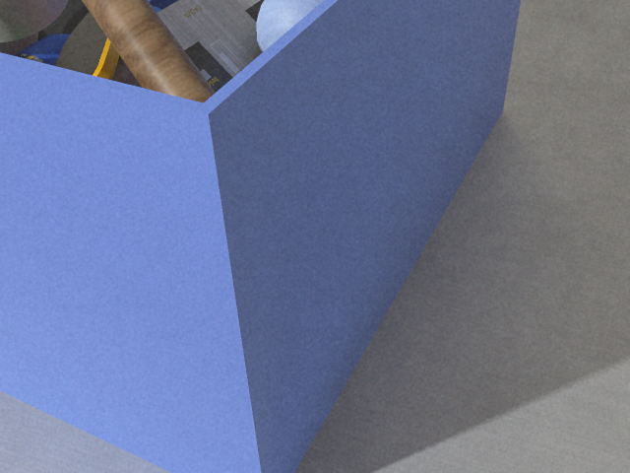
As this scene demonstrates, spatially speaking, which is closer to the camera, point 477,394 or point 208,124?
point 208,124

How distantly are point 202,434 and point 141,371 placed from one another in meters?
0.040

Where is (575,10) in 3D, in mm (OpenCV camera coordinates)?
(271, -235, 749)

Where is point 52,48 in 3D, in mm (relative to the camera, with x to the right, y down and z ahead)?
(-199, -142, 545)

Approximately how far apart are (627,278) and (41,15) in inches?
17.25

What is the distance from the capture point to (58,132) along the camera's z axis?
230 millimetres

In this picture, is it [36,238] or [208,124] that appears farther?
[36,238]

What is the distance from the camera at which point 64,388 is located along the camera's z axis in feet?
1.169

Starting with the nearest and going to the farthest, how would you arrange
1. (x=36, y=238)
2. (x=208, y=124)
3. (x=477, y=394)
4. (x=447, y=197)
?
(x=208, y=124)
(x=36, y=238)
(x=477, y=394)
(x=447, y=197)

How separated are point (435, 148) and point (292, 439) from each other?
0.193 m

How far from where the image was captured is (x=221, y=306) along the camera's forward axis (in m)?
0.248

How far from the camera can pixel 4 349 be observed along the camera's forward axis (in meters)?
0.361

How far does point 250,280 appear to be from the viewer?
24.8cm

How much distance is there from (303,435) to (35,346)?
135mm

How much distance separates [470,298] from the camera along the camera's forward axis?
0.443 m

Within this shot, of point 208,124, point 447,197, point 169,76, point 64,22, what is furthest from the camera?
point 64,22

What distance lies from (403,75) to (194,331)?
0.157 m

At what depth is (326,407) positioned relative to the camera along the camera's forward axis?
37.4cm

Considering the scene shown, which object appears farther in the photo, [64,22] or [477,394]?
[64,22]

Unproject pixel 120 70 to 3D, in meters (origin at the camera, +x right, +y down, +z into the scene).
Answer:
(-0.095, -0.081, 0.352)

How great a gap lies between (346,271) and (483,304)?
133 mm

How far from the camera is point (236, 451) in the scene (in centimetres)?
31.1

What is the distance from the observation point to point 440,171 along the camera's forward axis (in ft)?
1.509
